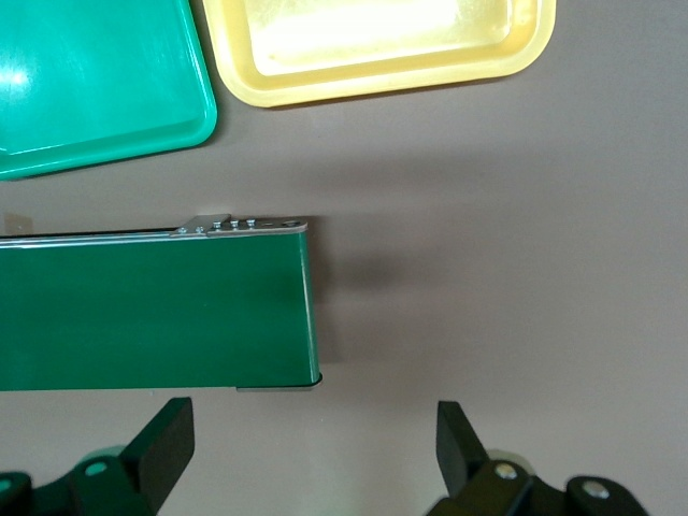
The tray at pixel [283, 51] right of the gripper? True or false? False
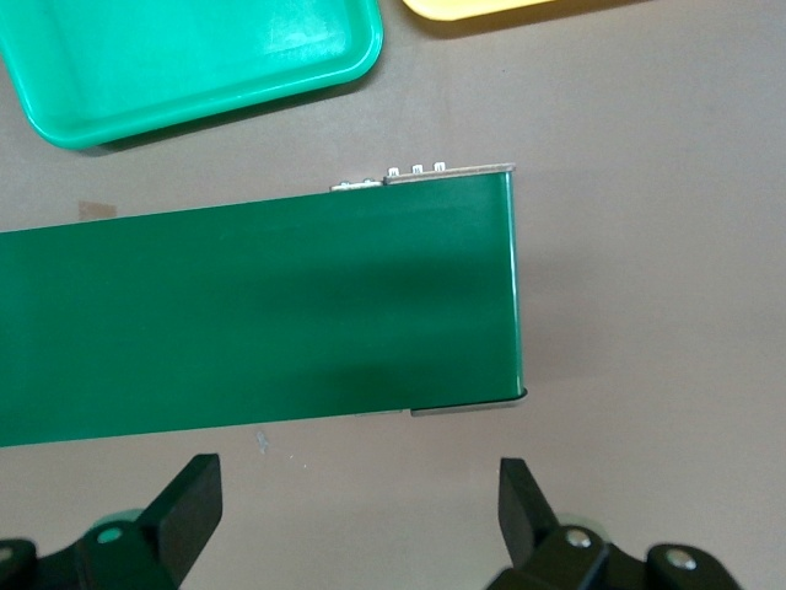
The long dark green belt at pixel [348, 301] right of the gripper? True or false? False
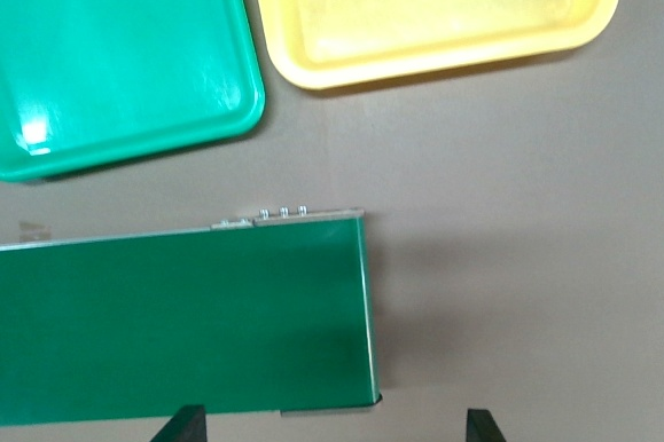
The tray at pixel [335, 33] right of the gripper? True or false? False
